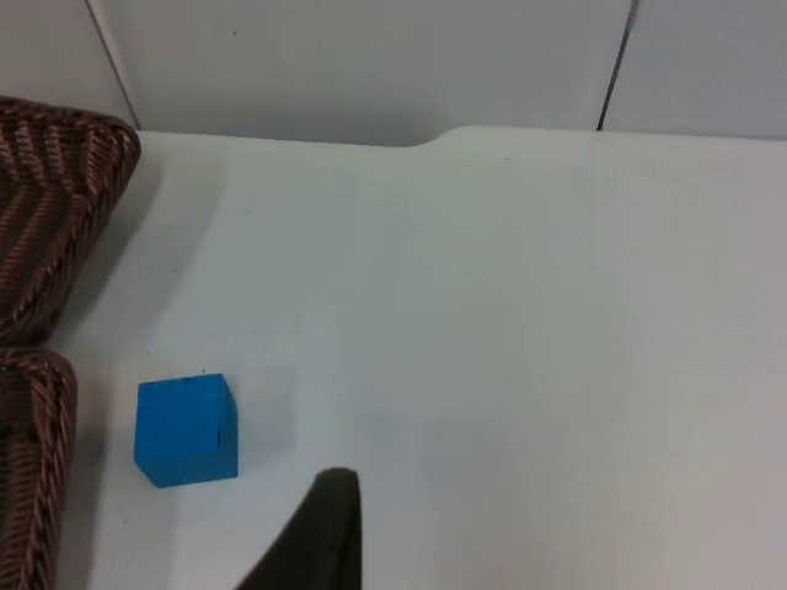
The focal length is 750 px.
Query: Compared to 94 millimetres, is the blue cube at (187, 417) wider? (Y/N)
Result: N
